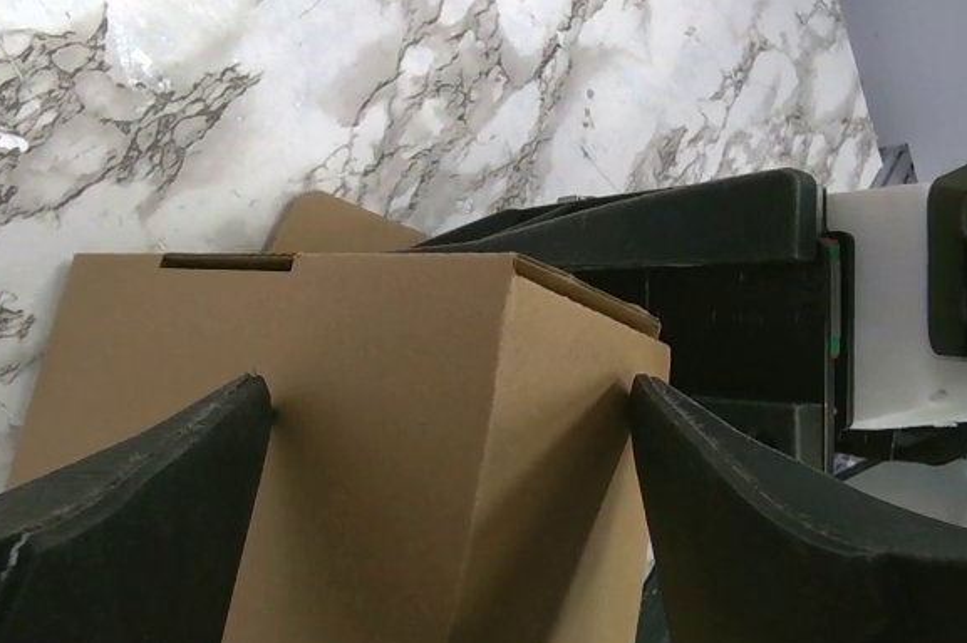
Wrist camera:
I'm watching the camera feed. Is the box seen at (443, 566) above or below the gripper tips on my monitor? below
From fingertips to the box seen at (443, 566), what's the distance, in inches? 1.5 inches
